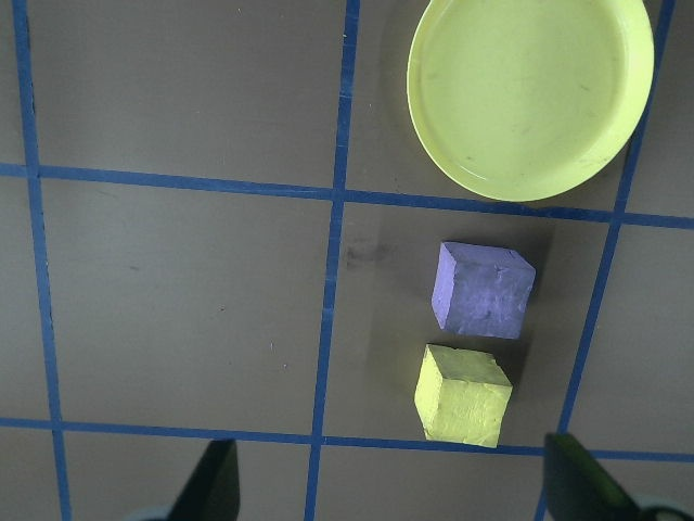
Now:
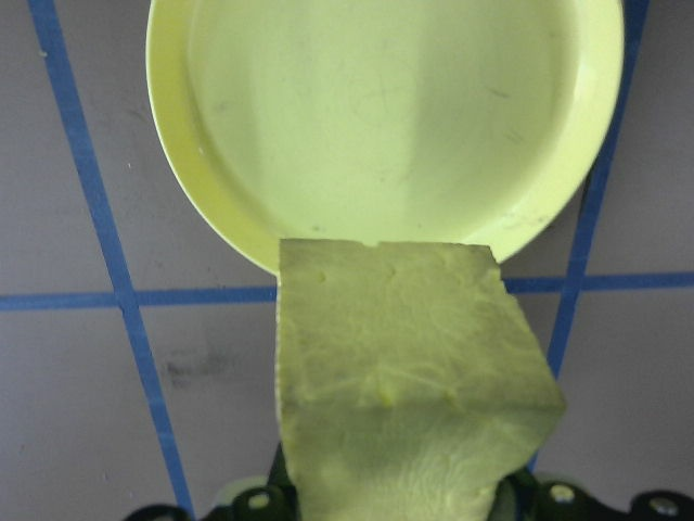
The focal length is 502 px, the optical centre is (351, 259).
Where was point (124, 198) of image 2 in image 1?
[359, 125]
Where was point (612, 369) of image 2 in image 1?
[639, 289]
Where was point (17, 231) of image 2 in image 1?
[288, 139]
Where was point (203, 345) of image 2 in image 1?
[376, 236]
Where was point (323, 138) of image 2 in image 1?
[484, 101]
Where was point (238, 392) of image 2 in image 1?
[389, 278]
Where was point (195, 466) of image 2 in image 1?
[341, 342]
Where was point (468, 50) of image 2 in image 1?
[570, 62]
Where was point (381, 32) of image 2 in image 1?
[526, 46]
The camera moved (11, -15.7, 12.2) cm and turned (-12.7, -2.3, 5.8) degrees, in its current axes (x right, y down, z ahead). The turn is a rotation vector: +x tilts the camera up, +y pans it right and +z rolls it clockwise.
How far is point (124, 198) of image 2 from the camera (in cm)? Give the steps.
In image 1: (359, 125)
Lens distortion: small
Without the rotation = (359, 125) rotated by (12.7, 2.3, -5.8) degrees = (360, -5)
Shift in x = 360 - 124 = 236 px
Pixels from centre = 360 - 351 = 9 px
Depth = (focal length * move right - pixels from centre * move ahead) / shift = (502 * 11 - 9 * 12.2) / 236 = (5522 - 109.8) / 236 = 5412.2 / 236 = 22.9 cm
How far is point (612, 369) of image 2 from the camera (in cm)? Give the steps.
In image 1: (639, 289)
Lens distortion: small
Without the rotation = (639, 289) rotated by (12.7, 2.3, -5.8) degrees = (668, 145)
Shift in y = 145 - 369 = -224 px
Pixels from centre = 145 - 259 = -114 px
Depth = (focal length * move down - pixels from centre * move ahead) / shift = (502 * (-15.7) - (-114) * 12.2) / (-224) = (-7881.4 - (-1390.8)) / (-224) = -6490.6 / (-224) = 29.0 cm
